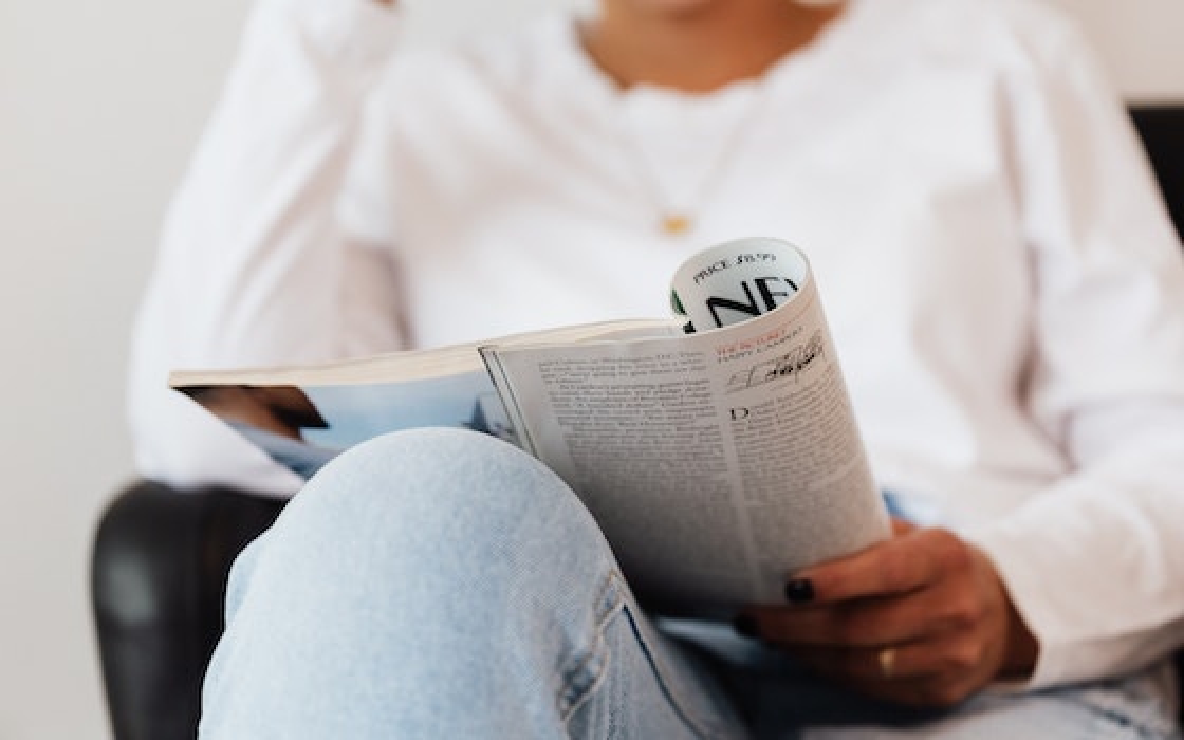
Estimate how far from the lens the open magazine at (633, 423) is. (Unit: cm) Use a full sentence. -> The open magazine at (633, 423) has a depth from the camera of 92.9 centimeters.
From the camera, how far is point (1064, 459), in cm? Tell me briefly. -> Point (1064, 459) appears at a camera distance of 135.1 centimeters.
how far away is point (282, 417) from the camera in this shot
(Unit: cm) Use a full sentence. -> Relative to the camera, point (282, 417) sits at a depth of 100.2 centimeters.
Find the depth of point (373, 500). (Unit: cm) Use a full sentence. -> From the viewpoint of this photo, point (373, 500) is 88.4 centimeters away.
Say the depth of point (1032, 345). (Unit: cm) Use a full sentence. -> As far as I can tell, point (1032, 345) is 135.9 centimeters from the camera.
